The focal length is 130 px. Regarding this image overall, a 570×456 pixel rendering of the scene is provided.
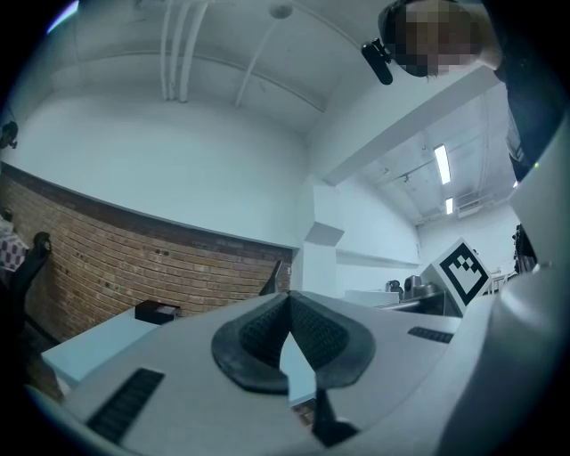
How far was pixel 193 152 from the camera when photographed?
3.098 ft

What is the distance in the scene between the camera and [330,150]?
1.267 meters

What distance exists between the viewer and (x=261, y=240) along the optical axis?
3.466 feet

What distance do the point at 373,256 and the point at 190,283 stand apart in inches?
87.09

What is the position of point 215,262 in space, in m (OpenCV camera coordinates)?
(-0.541, 0.280, 0.953)

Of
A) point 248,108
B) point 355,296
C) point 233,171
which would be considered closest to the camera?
point 233,171

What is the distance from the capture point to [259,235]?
3.449 ft

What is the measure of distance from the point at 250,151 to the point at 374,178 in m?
2.408

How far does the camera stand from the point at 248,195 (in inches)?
43.19

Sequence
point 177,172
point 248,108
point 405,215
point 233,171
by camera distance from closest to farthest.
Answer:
1. point 177,172
2. point 233,171
3. point 248,108
4. point 405,215

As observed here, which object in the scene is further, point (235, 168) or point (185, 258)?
point (235, 168)

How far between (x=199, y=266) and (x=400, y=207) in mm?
4522

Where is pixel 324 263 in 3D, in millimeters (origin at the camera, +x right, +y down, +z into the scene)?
(357, 346, 1204)

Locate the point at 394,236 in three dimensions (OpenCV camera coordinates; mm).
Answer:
(2299, 222, 2398)

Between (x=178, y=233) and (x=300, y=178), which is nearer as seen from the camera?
(x=178, y=233)

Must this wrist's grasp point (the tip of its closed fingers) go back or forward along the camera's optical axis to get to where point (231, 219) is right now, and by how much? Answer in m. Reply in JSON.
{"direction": "forward", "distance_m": 0.862}

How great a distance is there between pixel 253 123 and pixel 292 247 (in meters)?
1.513

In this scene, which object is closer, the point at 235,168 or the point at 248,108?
the point at 235,168

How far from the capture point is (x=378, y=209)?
2281mm

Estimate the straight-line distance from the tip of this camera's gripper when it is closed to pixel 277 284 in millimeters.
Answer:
852

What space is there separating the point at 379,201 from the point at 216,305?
3100 mm

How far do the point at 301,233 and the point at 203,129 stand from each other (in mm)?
1409

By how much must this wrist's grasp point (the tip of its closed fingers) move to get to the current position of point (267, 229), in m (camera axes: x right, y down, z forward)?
(-0.161, -0.026, 0.990)

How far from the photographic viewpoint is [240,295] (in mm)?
966

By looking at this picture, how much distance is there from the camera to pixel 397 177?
7.169 feet

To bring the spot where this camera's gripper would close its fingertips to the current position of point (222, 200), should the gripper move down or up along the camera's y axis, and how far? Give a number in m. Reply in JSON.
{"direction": "up", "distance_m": 0.248}

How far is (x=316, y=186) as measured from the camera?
123.6 centimetres
